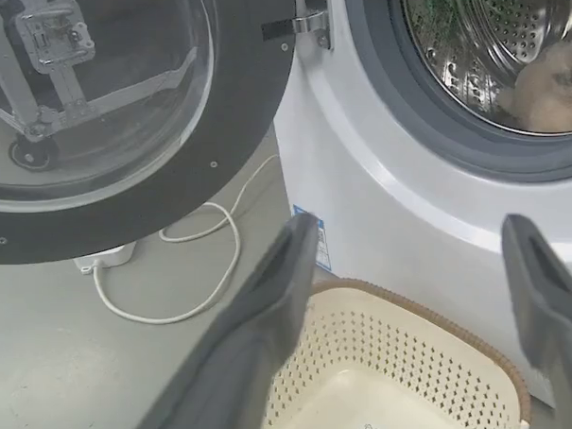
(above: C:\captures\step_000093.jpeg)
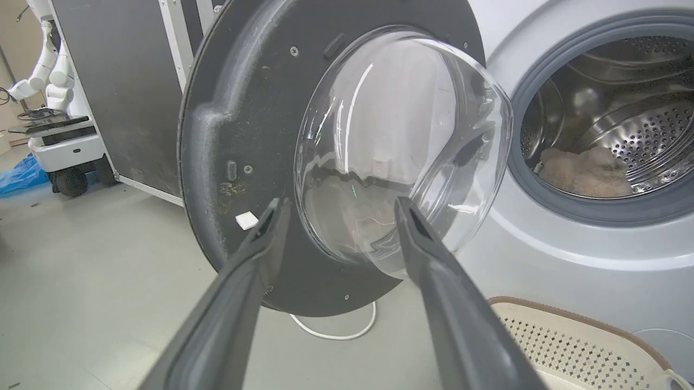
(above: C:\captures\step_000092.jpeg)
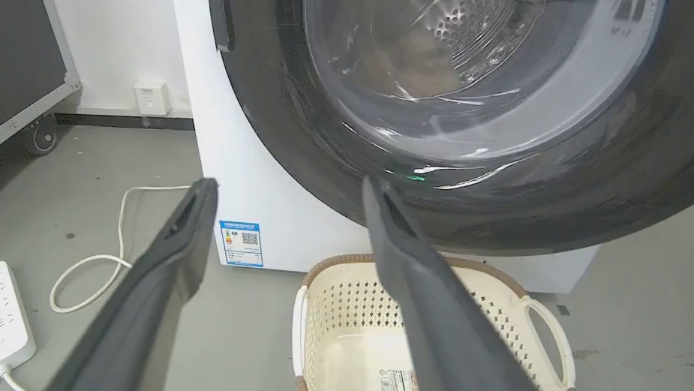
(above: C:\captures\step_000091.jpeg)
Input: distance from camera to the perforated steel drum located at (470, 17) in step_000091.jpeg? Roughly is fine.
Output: Around 423 millimeters.
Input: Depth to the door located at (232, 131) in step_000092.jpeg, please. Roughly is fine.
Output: 208 millimeters.
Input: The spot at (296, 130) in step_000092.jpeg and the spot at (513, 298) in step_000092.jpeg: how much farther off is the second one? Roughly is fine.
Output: By about 283 millimeters.
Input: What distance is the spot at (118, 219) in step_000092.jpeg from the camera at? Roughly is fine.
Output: The spot at (118, 219) in step_000092.jpeg sits about 1284 millimeters away.
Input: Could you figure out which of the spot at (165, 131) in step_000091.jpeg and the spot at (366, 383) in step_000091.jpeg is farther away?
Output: I think the spot at (165, 131) in step_000091.jpeg.
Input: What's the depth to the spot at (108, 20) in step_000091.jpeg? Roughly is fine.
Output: The spot at (108, 20) in step_000091.jpeg sits about 908 millimeters away.
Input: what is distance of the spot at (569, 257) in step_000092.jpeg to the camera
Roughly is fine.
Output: 498 millimeters, roughly.
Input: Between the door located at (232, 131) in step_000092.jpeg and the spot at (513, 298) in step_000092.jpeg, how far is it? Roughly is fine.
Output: Estimated: 596 millimeters.
